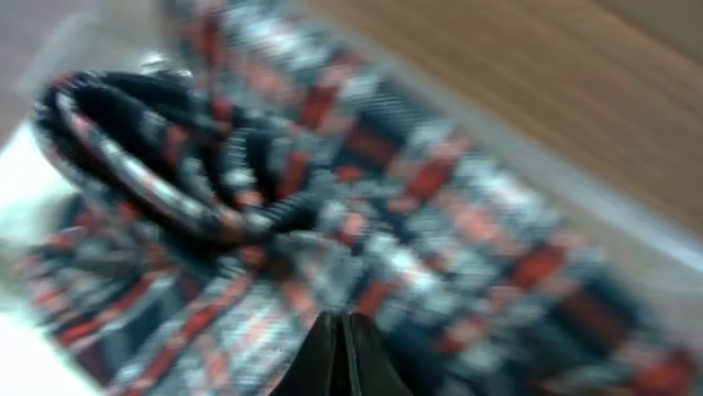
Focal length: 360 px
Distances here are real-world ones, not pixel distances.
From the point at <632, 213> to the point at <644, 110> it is 7.4 centimetres.
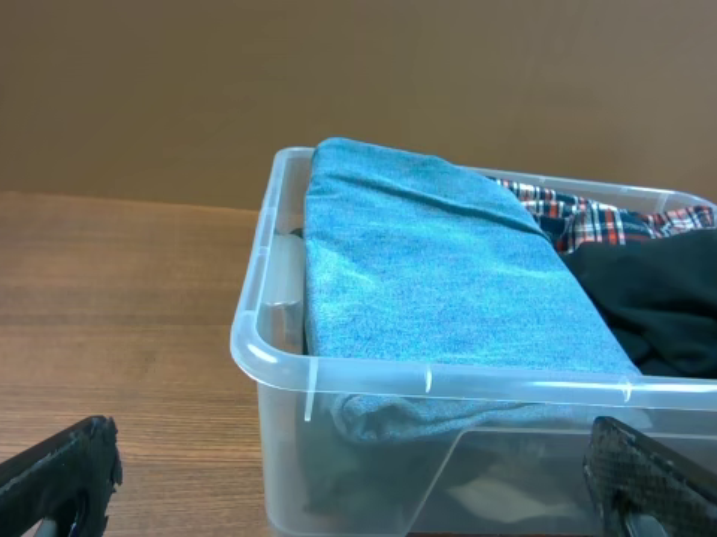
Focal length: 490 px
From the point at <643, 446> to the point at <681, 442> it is 17.5 centimetres.
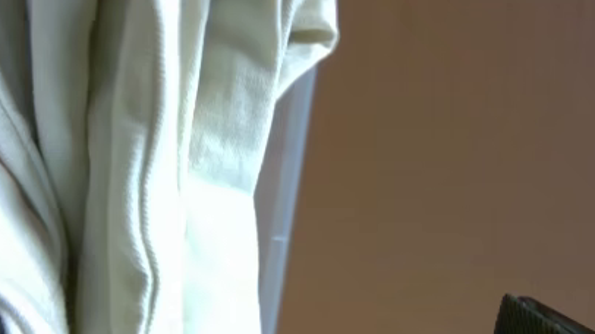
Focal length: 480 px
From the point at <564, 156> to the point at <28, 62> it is 32.5 centimetres.
